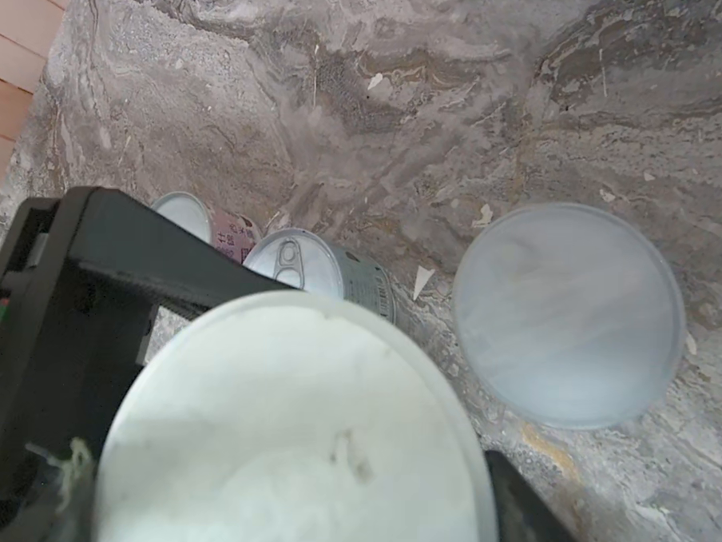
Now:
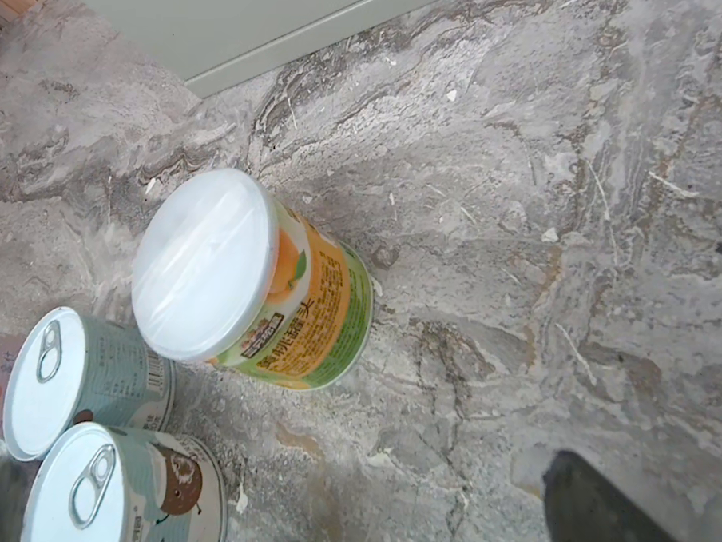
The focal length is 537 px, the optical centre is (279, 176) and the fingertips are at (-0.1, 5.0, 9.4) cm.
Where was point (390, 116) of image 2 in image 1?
out of view
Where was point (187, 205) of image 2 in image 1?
[553, 240]
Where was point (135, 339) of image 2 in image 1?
[370, 277]
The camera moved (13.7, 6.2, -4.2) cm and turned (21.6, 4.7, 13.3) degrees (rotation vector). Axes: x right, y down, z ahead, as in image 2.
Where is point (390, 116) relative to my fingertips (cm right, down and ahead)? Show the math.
Same point in image 1: out of view, so can't triangulate
Depth ≈ 29.6 cm
Right of the camera ≈ 6.1 cm
Down from the camera ≈ -3.1 cm
From the fingertips = (right, down, depth) - fingertips = (6.1, -3.1, 29.6) - (-0.1, 5.0, 9.4) = (6.2, -8.1, 20.2) cm
Between the fingers? no
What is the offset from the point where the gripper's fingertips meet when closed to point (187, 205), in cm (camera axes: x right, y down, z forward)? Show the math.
Same point in image 1: (553, 240)
Lens distortion: small
Without the rotation = (553, 240) rotated by (-21.6, -4.7, -13.3) degrees = (555, 389)
Parallax in x = 555 - 187 = 368 px
Pixels from centre = 555 - 279 = 276 px
Depth = (focal length × move right - pixels from centre × move ahead) / parallax = (537 × 13.7 - 276 × (-4.2)) / 368 = (7356.9 - (-1159.2)) / 368 = 8516.1 / 368 = 23.1 cm
Right of the camera = (x - centre x) × depth / focal length = (187 - 279) × 23.1 / 537 = -4.0 cm
Down from the camera = (y - centre y) × depth / focal length = (205 - 176) × 23.1 / 537 = 1.2 cm
From the fingertips = (right, down, depth) - fingertips = (-4.0, 1.2, 23.1) - (-0.1, 5.0, 9.4) = (-3.9, -3.8, 13.7) cm
Between the fingers? no
